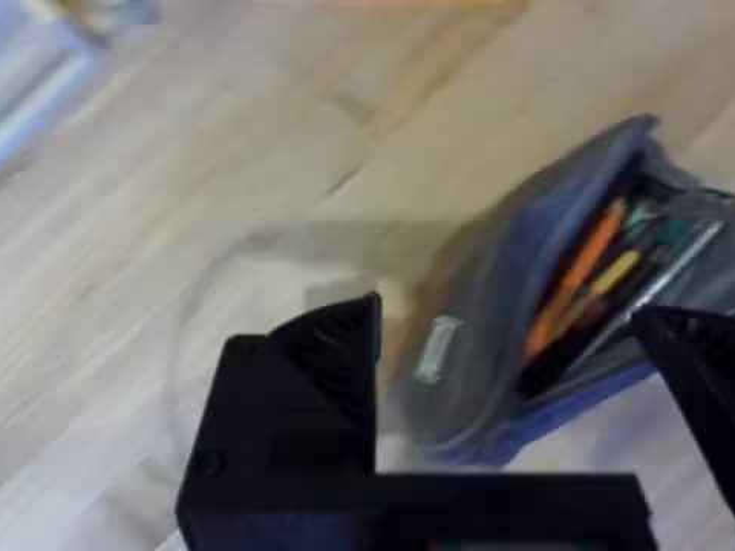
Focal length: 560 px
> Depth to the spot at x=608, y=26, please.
371 mm.
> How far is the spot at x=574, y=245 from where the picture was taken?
318 mm.
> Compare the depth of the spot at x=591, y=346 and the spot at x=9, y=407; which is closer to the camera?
The spot at x=591, y=346.
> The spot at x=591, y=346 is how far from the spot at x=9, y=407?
348 mm.
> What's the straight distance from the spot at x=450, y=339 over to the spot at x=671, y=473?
177 mm.
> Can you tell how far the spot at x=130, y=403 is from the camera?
348 mm.
